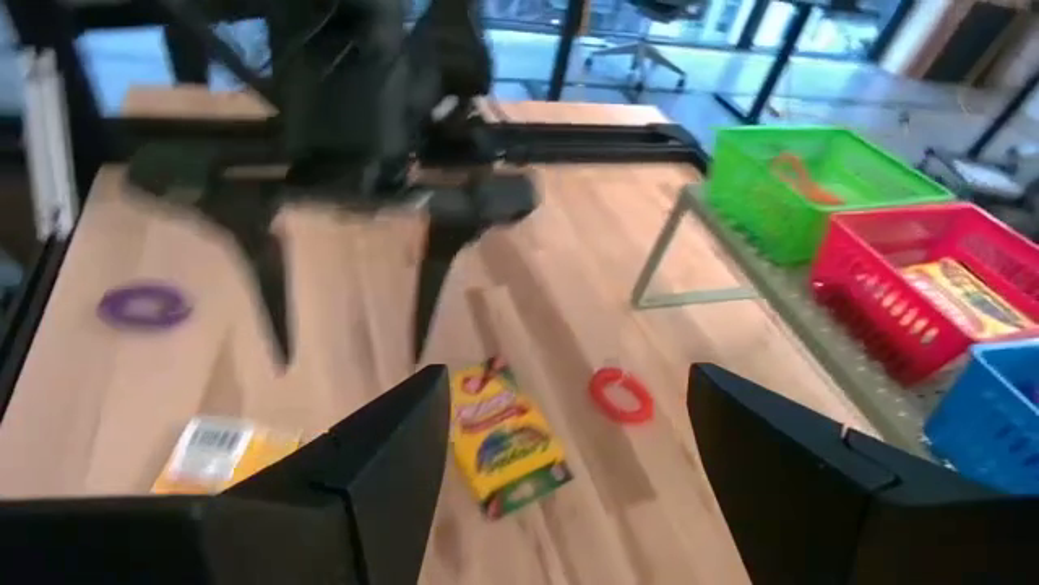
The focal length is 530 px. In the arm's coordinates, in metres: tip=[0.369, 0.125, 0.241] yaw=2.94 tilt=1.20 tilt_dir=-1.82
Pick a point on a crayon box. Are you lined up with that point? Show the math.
Crayon box: at (499, 431)
Going straight down, the gripper lands: below the image
Gap right in the image ≈ -0.003 m
Gap up in the image ≈ 0.142 m
Image right, in the arm's axes = (cos(yaw), sin(yaw)) = (cos(2.94), sin(2.94)) = (-0.980, 0.200)
Image up, in the arm's axes = (-sin(yaw), cos(yaw)) = (-0.200, -0.980)
Move = gap right × image right + gap up × image up = -0.003 × (-0.980, 0.200) + 0.142 × (-0.200, -0.980) = (-0.025, -0.140) m
Goal = tip + move = (0.369, 0.125) + (-0.025, -0.140) = (0.344, -0.015) m
Distance to move = √((-0.025)² + (-0.140)²) = 0.142 m
Lined up (within 0.02 m)? 0.142 ≥ 0.02, so no
